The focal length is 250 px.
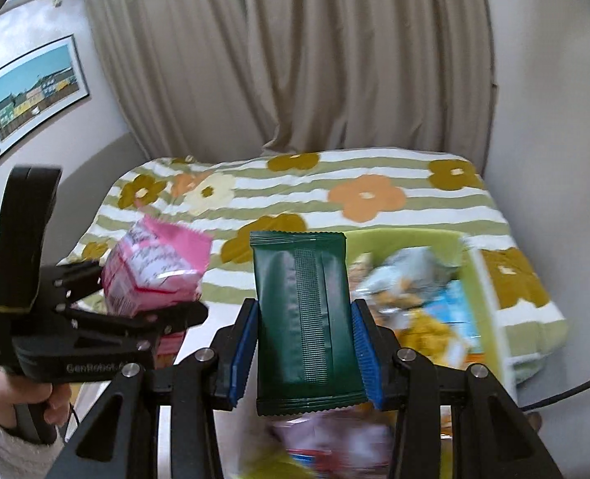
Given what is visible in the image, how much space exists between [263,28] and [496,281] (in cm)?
121.8

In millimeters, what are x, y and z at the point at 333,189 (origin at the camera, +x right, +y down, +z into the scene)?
(134, -175, 871)

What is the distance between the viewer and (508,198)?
0.78 meters

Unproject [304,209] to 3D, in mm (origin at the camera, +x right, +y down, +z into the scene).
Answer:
(31, -97, 822)

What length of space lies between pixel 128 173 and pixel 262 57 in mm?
958

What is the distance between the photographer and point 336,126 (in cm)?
119.1

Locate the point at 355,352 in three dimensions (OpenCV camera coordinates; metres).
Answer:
(0.026, 0.049, 0.100)

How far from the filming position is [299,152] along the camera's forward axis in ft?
4.08

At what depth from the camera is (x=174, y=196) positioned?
111.6cm

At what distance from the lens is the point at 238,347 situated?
0.08 metres

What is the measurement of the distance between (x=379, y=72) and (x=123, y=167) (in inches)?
57.98

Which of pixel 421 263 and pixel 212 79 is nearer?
pixel 421 263

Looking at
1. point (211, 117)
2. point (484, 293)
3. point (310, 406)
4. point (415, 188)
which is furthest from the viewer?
point (211, 117)

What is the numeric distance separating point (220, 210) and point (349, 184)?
1.579ft

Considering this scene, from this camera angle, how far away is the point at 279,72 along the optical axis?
38.34 inches

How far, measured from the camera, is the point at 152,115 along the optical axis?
1.19 m

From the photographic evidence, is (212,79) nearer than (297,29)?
No

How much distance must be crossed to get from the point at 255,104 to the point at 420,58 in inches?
32.83

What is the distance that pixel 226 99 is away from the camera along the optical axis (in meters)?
1.13

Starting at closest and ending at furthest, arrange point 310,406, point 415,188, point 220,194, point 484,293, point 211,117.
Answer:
point 310,406 → point 484,293 → point 415,188 → point 220,194 → point 211,117

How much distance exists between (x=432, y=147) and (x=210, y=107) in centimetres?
118.0

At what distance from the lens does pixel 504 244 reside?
52.0 centimetres

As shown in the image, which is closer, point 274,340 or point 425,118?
point 274,340
